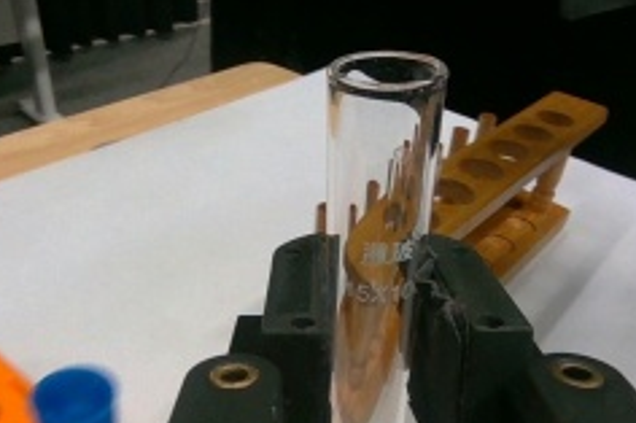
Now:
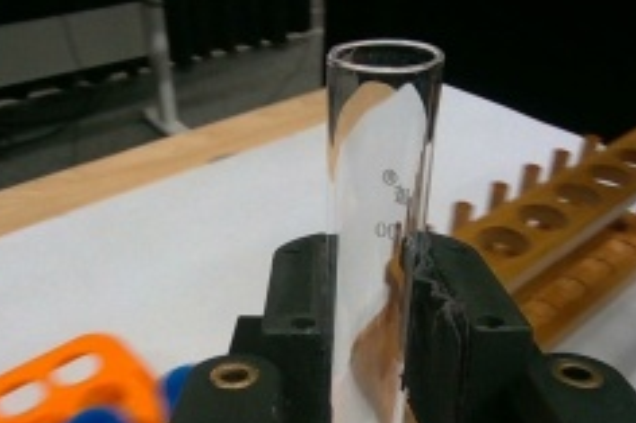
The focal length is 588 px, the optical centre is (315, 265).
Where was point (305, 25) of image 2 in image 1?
[192, 15]
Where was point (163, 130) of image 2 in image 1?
[39, 120]
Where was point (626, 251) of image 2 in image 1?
[524, 228]
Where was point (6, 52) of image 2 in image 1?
out of view
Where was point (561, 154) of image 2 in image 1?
[461, 133]
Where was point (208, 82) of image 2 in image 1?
[90, 72]
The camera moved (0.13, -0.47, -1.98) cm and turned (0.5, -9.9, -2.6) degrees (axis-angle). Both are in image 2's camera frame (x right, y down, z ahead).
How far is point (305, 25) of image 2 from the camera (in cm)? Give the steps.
Match in image 1: (192, 15)
Lens distortion: small
Corrected for the turn = (192, 15) rotated by (-0.5, 9.9, 2.6) degrees = (307, 23)
Disparity in x = 307 − 305 = 2 px, too small to triangulate
Depth by eye ≈ 264.2 cm
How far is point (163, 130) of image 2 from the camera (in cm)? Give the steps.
Match in image 1: (39, 120)
Lens distortion: small
Corrected for the turn = (39, 120) rotated by (-0.5, 9.9, 2.6) degrees = (161, 125)
Disparity in y = 125 − 130 = -5 px, too small to triangulate
Depth by eye ≈ 187.4 cm
